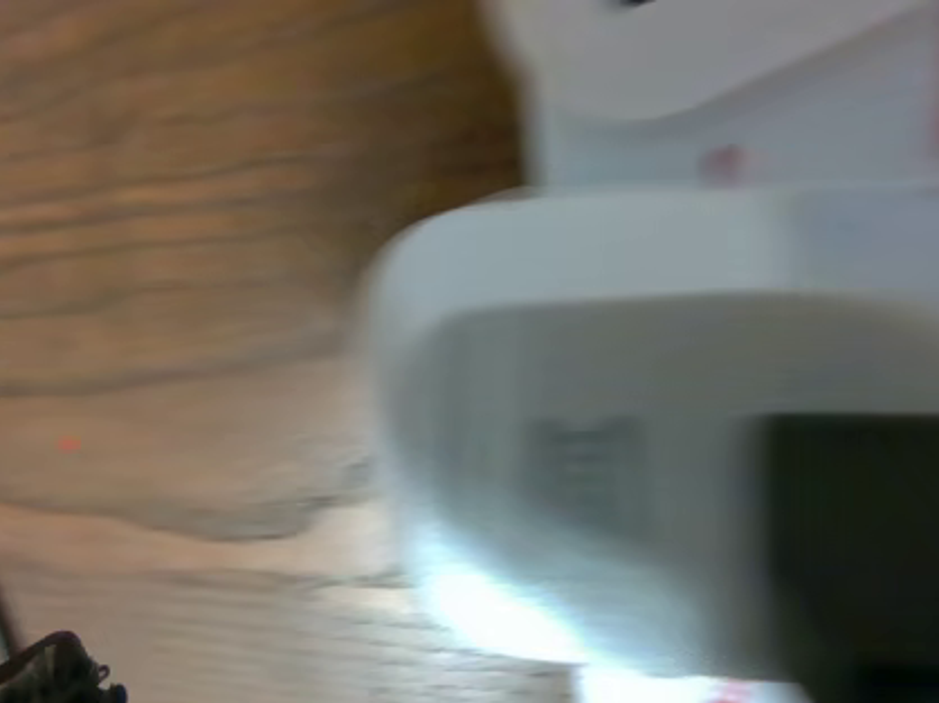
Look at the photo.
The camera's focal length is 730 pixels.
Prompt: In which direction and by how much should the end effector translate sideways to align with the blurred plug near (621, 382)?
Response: Probably 1.6 centimetres to the right.

